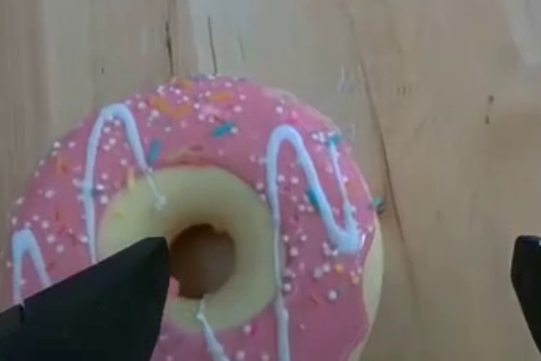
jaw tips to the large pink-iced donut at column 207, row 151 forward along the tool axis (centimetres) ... 0.7
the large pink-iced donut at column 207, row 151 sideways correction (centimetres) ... left by 3.1
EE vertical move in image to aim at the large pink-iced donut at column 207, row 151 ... up
